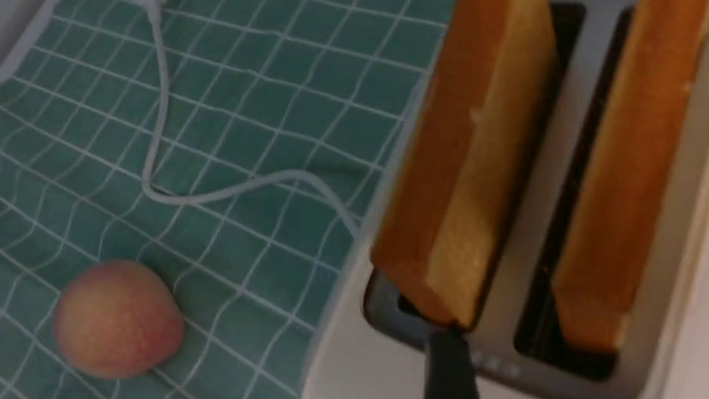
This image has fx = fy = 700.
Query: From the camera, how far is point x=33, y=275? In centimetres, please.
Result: 60.4
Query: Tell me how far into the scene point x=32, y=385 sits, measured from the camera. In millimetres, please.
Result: 539
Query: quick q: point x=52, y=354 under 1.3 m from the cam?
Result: yes
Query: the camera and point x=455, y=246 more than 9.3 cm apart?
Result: yes
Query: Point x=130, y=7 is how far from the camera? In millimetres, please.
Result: 754
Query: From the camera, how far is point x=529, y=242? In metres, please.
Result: 0.230
